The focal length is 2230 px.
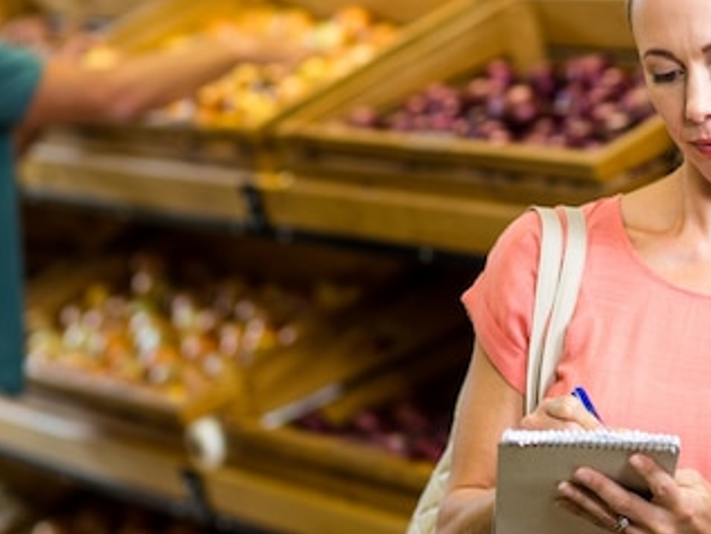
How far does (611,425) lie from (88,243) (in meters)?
4.23

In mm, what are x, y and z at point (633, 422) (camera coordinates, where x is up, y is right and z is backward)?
(-161, 286, -2296)

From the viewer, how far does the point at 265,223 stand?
15.3 ft

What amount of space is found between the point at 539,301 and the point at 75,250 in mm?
4337

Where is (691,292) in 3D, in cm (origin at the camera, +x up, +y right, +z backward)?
(-3, 35, -233)

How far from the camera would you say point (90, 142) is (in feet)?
17.5

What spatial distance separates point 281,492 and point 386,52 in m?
0.95

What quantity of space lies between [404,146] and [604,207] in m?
1.82

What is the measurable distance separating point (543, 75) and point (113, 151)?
3.87ft

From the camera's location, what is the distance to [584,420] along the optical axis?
208cm

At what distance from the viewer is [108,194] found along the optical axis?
5.21 metres

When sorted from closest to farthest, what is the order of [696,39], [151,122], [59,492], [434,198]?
[696,39] < [434,198] < [151,122] < [59,492]

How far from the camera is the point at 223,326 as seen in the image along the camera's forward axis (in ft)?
17.4

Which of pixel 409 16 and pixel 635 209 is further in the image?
pixel 409 16

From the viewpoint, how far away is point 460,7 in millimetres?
4857

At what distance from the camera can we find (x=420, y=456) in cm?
436

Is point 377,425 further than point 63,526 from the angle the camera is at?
No

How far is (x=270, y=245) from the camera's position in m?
5.68

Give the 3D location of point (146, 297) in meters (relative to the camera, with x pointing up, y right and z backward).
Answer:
(-0.08, -0.52, -5.62)

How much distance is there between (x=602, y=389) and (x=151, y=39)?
3579mm

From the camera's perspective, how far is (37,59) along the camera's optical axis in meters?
4.53

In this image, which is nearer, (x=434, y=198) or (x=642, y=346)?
(x=642, y=346)

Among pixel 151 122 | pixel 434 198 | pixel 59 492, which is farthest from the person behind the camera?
pixel 59 492
